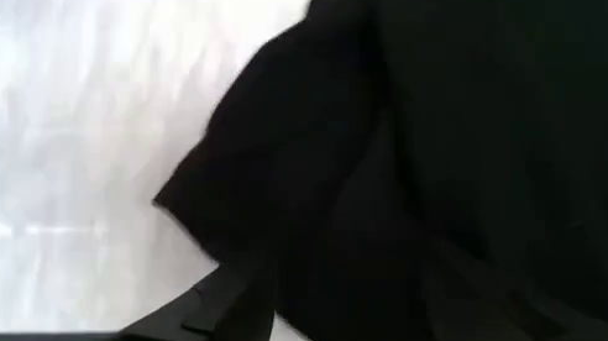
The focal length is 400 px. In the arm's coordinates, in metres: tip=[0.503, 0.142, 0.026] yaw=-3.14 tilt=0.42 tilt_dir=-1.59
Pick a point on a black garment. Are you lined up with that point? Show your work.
Black garment: at (468, 111)
Spot straight below the gripper: (340, 247)
Error right in the picture: about 0.042 m
Error up in the picture: about 0.045 m
Picture right, in the arm's axes = (cos(yaw), sin(yaw)) = (cos(-3.14), sin(-3.14)) = (-1.000, -0.002)
Picture up, in the arm's axes = (-sin(yaw), cos(yaw)) = (0.002, -1.000)
Move = error right * picture right + error up * picture up = 0.042 * (-1.000, -0.002) + 0.045 * (0.002, -1.000) = (-0.042, -0.045) m
Goal = tip + move = (0.503, 0.142) + (-0.042, -0.045) = (0.461, 0.097) m
Distance to move = sqrt((-0.042)^2 + (-0.045)^2) = 0.062 m
Lined up (within 0.02 m)? 0.062 >= 0.02, so no
